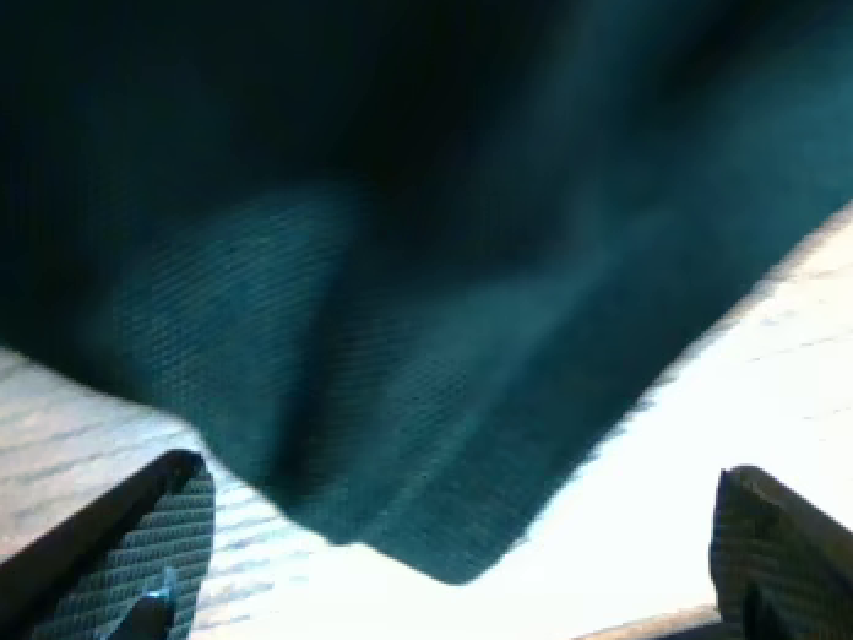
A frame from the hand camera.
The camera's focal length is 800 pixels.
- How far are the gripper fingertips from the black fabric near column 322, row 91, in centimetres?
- About 5.0 cm
